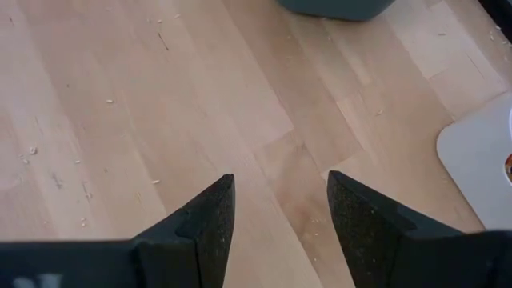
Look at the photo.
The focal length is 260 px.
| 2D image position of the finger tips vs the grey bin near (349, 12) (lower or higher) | lower |
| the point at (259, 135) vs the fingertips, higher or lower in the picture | higher |
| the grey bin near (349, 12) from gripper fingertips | 22 centimetres |
